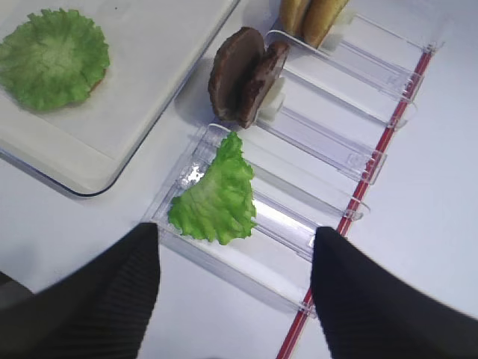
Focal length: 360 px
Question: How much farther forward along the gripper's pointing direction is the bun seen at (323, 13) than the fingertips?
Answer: 27.7cm

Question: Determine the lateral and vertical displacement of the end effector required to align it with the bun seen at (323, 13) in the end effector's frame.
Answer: 8.1cm right, then 7.7cm up

